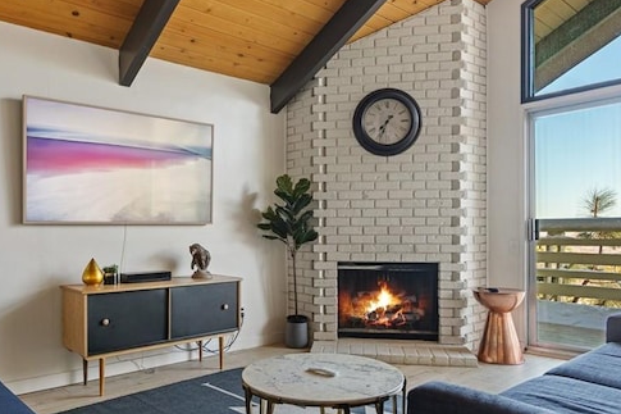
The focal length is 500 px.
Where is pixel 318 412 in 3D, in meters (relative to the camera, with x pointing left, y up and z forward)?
(-0.04, -1.20, 2.91)

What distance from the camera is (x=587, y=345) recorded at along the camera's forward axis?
4279 millimetres

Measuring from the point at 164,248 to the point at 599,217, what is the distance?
140 inches

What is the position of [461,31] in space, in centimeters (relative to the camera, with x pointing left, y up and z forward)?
(-128, 150, 440)

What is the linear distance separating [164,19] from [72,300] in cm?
194

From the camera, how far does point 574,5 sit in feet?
14.7

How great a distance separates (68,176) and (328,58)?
2328mm

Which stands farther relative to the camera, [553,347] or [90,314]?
[553,347]

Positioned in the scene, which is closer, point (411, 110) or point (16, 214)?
point (16, 214)

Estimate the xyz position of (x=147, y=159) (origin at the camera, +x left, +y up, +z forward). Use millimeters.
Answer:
(1273, 370, 3818)

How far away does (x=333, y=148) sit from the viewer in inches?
181

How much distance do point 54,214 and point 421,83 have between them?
3.16 metres

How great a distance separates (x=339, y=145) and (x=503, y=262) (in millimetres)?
1800

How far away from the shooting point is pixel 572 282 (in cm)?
437

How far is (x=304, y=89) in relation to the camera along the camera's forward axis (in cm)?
478

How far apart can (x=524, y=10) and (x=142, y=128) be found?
3.47m

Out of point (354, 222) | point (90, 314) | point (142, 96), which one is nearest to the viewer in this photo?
point (90, 314)

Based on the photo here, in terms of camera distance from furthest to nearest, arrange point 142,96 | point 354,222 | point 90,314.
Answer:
point 354,222 > point 142,96 > point 90,314

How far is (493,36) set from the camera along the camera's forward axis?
4.72 m

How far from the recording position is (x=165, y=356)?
12.7 ft

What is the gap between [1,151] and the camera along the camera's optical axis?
3109 millimetres

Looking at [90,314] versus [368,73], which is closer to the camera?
[90,314]

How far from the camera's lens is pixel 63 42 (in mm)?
3413
